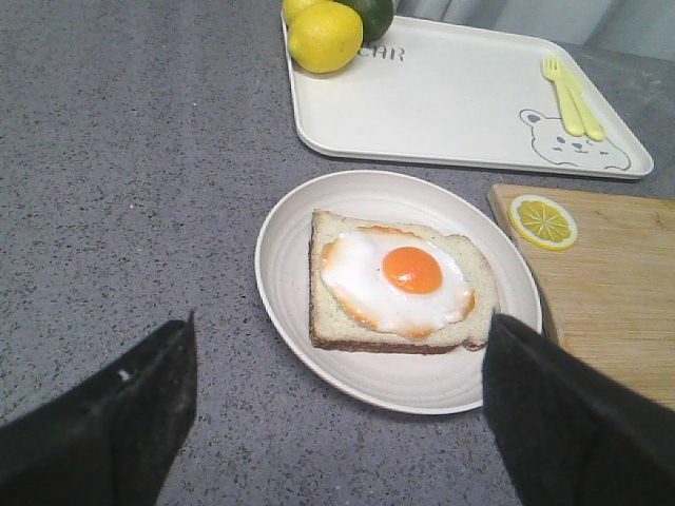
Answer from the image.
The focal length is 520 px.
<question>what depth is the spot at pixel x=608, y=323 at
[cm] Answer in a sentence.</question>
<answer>Seen from the camera, the spot at pixel x=608, y=323 lies at a depth of 37.9 cm.</answer>
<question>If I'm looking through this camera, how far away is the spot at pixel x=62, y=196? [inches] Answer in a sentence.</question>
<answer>Along the camera's viewing axis, the spot at pixel x=62, y=196 is 14.3 in out.</answer>
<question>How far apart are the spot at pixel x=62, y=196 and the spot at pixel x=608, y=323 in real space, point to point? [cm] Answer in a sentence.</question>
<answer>From the spot at pixel x=62, y=196 to the spot at pixel x=608, y=323 it is 39.9 cm.</answer>
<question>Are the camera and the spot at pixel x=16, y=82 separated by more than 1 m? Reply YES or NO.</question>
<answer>NO</answer>
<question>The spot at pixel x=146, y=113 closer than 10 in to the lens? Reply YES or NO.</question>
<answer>NO</answer>
